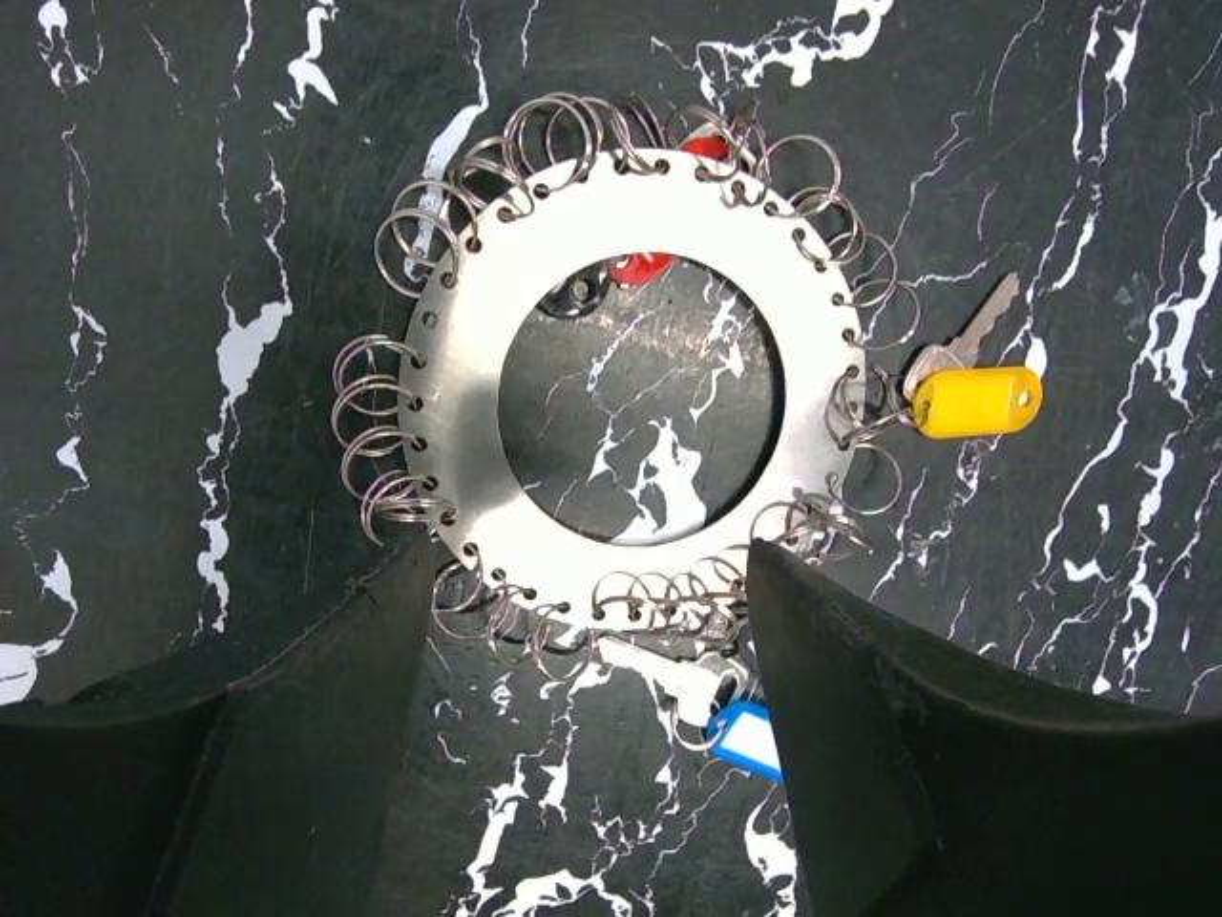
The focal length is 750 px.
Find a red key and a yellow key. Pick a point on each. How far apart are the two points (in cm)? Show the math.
Red key: pixel (642, 268), depth ≈ 21.1 cm
Yellow key: pixel (957, 402), depth ≈ 23.6 cm
Gap across the image ≈ 10.8 cm
Depth gap = 23.6 - 21.1 = 2.5 cm
Total distance = √(gap across the image² + depth gap²) = √(10.8² + 2.5²) = 11.1 cm
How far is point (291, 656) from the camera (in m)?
0.09
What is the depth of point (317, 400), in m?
0.20
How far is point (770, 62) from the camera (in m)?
0.21
